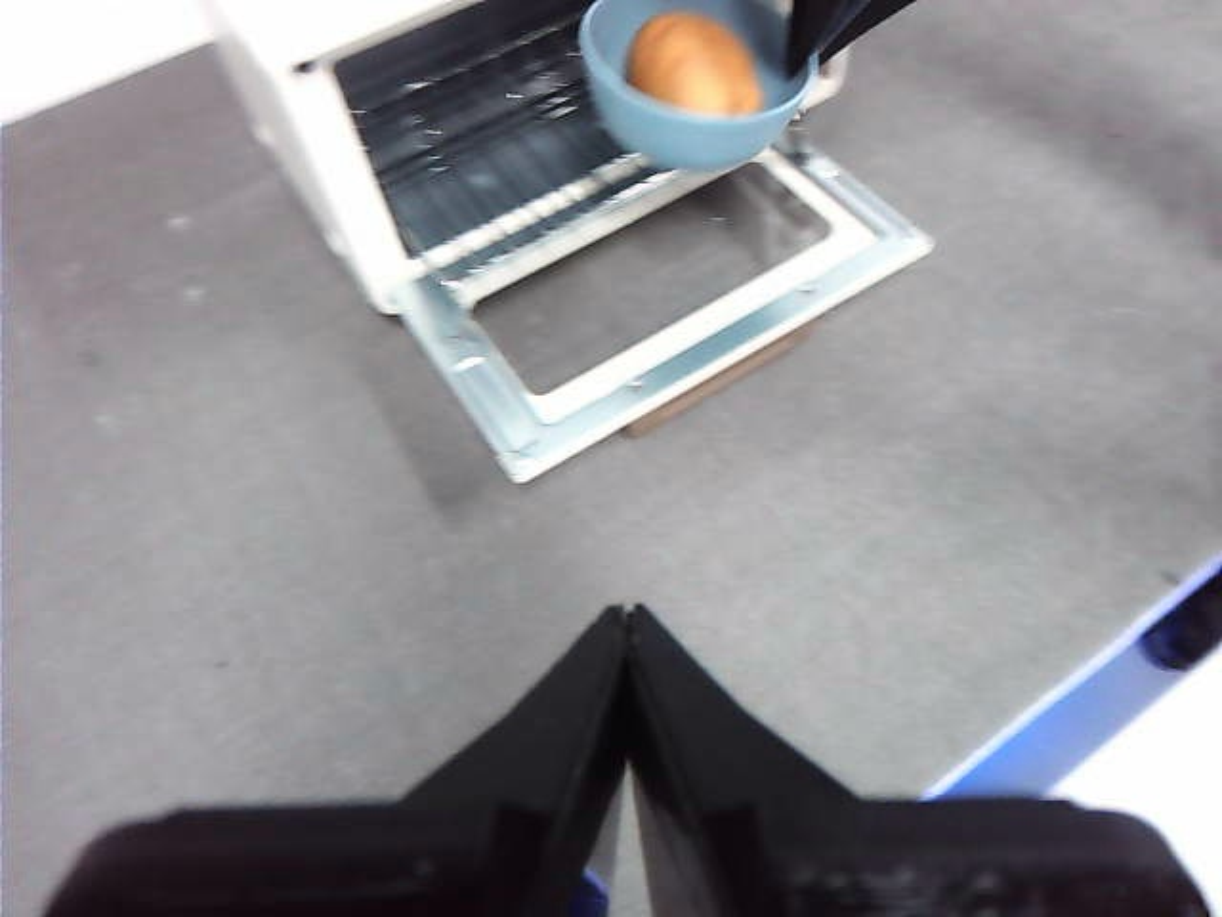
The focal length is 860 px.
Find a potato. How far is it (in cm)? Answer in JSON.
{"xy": [690, 63], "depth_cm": 43.5}
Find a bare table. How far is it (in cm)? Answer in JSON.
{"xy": [230, 497], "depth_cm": 51.0}
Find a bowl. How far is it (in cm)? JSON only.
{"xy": [686, 128], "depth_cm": 42.4}
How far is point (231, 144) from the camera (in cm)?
66.5
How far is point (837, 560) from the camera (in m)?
0.470
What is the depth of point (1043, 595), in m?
0.454
